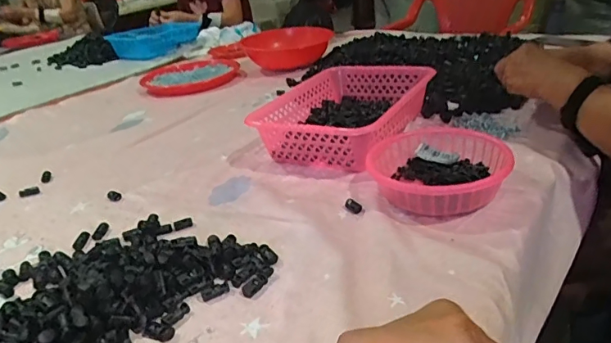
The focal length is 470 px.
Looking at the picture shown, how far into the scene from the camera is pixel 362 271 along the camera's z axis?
0.468 metres

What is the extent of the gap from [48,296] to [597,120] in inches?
24.07

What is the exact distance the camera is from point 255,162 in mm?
732

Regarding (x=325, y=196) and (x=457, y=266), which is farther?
(x=325, y=196)

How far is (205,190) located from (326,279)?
0.910 ft

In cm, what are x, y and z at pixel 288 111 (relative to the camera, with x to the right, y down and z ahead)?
(-2.7, -9.7, 76.9)

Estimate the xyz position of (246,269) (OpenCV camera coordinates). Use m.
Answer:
(-0.060, 0.100, 0.485)

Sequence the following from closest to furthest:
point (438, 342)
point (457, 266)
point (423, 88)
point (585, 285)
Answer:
point (438, 342) → point (457, 266) → point (585, 285) → point (423, 88)

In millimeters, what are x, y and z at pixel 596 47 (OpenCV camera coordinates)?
(453, -192, 721)

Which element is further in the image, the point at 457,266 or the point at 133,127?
the point at 133,127

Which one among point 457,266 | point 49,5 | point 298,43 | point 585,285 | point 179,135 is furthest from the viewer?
point 49,5

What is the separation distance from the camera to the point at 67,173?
771 mm

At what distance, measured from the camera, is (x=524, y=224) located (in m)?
0.502

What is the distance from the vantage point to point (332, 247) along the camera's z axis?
504 millimetres

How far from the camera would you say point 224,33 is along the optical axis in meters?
1.502

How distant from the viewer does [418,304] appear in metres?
0.418

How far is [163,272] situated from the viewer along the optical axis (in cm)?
47.4

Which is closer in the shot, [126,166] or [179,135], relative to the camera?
[126,166]

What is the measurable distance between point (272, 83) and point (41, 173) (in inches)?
20.51

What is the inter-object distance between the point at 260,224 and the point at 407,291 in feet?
0.681

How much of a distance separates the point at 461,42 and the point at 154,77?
28.86 inches

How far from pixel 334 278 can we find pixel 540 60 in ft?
1.465

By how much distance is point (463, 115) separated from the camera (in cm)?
75.4
